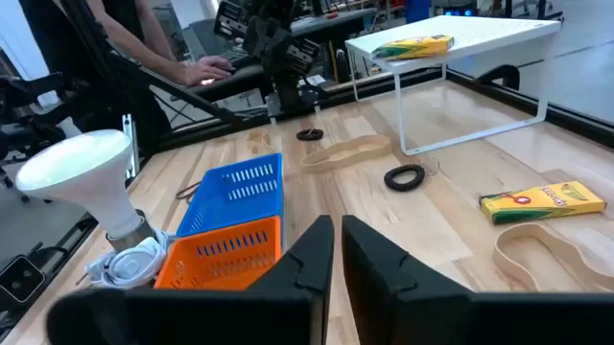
Query: So how far away from us is the orange basket at pixel (218, 259) in this picture, in cm?
Result: 32.7 cm.
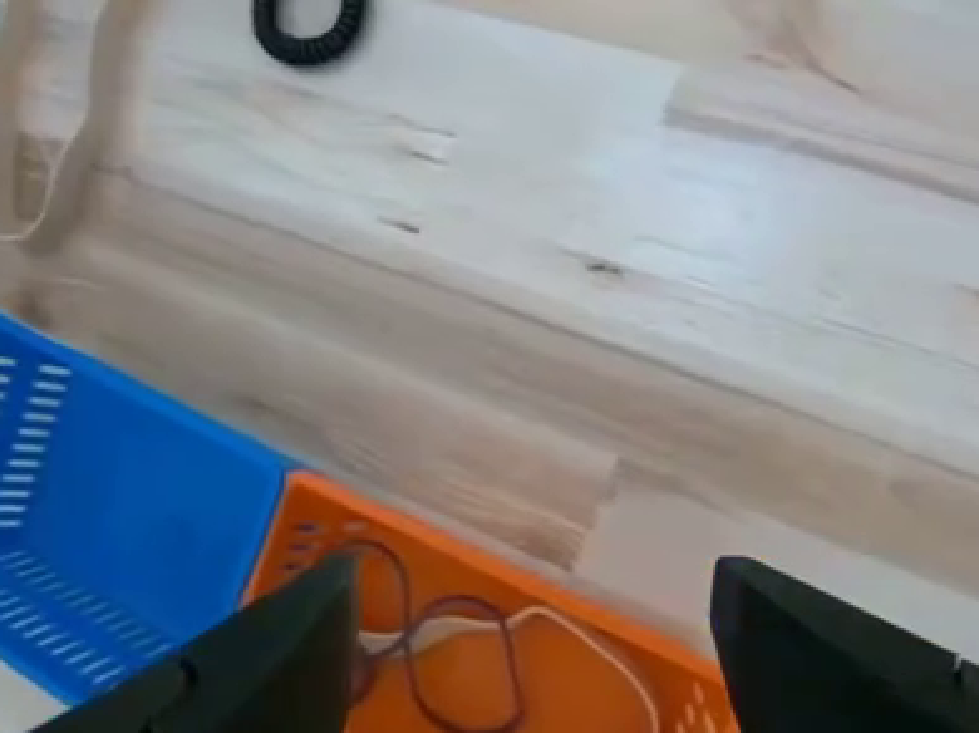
Query: So how far away from us is the blue basket at pixel (76, 523) in this picture, in cm?
Result: 34.9 cm.
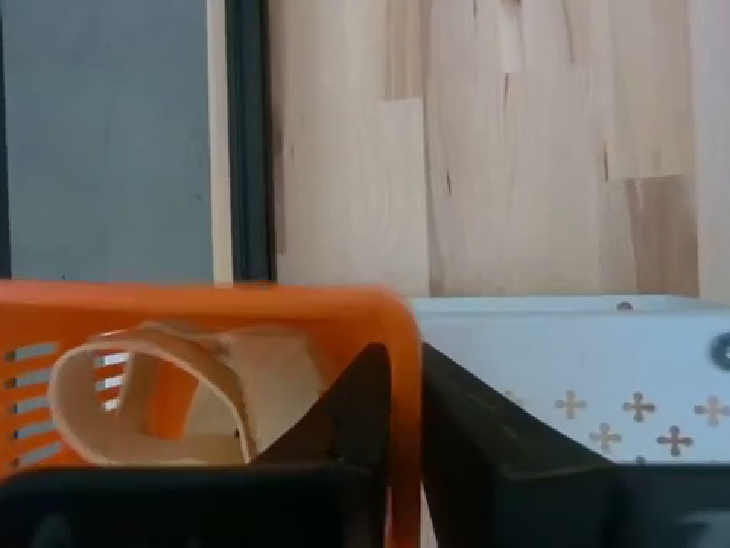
Query: So how far away from us is the orange basket at pixel (0, 320) in this picture, in cm?
Result: 12.8 cm.
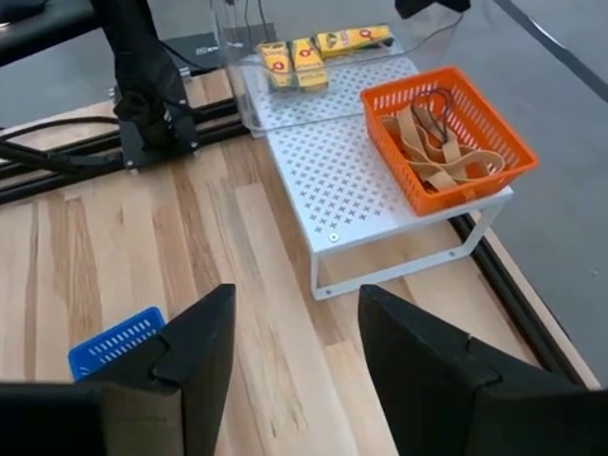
Query: So how far away from us is the blue basket at pixel (122, 337) in this picture, in cm?
Result: 48.5 cm.
